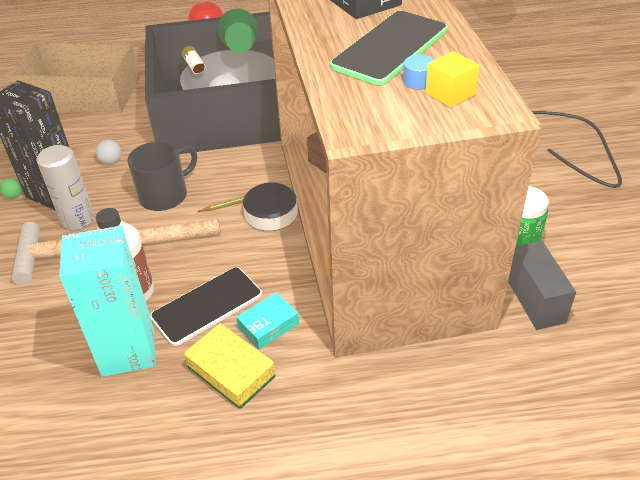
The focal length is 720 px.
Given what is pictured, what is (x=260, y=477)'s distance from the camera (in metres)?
0.830

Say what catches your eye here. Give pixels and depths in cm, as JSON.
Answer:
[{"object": "phone", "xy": [205, 306], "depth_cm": 100.9}, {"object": "can", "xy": [270, 206], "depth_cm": 111.6}]

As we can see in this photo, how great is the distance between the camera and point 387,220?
31.18 inches

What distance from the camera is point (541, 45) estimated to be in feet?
4.936

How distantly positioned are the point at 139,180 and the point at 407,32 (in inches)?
19.37

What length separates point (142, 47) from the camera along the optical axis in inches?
60.19

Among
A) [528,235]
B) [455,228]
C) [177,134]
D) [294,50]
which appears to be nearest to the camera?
[455,228]

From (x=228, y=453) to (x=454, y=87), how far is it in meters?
0.494

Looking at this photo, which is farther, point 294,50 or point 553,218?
point 553,218

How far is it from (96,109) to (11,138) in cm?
29.4

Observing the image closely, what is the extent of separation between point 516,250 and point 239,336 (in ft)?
1.301

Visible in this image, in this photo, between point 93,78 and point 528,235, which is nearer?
point 528,235

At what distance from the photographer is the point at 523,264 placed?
0.968 metres

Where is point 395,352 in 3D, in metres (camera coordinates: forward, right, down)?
(0.950, 0.100, 0.149)

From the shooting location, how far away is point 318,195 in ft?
3.809

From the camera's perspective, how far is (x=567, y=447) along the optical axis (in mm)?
843

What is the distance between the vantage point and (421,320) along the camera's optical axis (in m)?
0.927

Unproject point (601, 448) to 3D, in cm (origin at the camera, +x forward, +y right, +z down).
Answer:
(84.1, 32.9, 24.4)
